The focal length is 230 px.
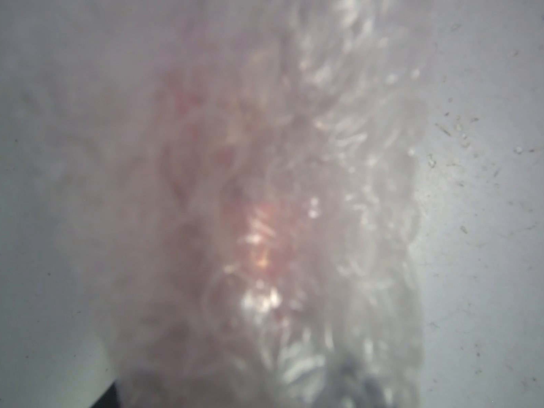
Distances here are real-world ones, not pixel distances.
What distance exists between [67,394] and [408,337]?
0.668ft

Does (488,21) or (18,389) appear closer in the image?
(488,21)

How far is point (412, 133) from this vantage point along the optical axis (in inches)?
3.97

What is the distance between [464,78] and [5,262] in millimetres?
248

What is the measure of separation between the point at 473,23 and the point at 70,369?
0.855ft

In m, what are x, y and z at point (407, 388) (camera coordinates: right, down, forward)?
(0.065, 0.085, 0.121)

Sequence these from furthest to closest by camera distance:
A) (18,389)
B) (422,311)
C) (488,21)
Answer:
(18,389) > (422,311) > (488,21)

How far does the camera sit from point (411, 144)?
0.334 ft

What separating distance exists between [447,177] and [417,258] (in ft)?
0.12

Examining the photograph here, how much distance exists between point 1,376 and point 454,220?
10.98 inches

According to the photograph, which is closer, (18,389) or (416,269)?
(416,269)

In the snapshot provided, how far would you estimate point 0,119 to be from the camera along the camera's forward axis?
106 millimetres

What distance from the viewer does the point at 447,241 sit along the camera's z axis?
0.11 m

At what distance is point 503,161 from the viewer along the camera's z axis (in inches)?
4.03

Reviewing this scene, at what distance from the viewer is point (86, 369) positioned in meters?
0.13

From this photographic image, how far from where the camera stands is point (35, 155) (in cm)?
10.8

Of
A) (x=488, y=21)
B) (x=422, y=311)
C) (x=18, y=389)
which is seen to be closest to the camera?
(x=488, y=21)

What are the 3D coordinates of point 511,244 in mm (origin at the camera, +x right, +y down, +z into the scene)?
(100, 16, 108)

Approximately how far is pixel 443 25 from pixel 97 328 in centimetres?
21.6

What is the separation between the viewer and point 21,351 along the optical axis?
5.13 inches

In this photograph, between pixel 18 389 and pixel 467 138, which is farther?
pixel 18 389

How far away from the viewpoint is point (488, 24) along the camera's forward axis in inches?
3.70

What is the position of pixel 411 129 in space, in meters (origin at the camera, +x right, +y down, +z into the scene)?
(0.057, -0.029, 0.101)
